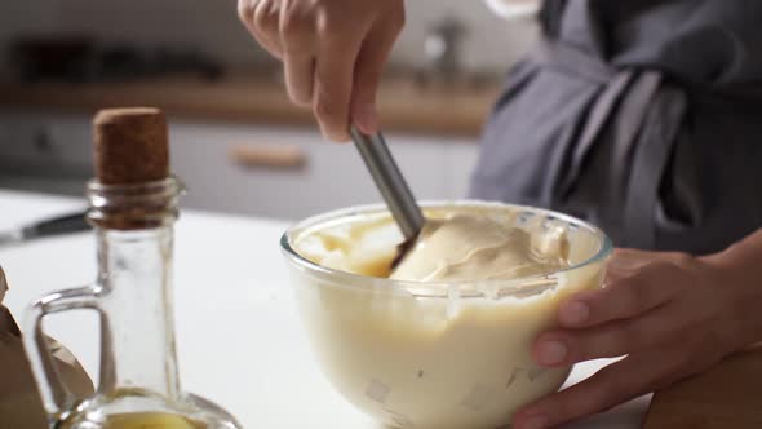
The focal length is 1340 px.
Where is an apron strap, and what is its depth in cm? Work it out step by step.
Position in the image: (652, 164)
Edges: (633, 246), (670, 87)
Span in pixels = √((670 - 633)² + (246 - 87)²) = 163 px
Physical span ≈ 13.3 cm
Depth = focal length × physical span / span in pixels = 1340 × 13.3 / 163 = 109.3 cm
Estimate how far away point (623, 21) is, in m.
1.133
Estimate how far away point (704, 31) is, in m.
1.068
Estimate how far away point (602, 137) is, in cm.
113.0
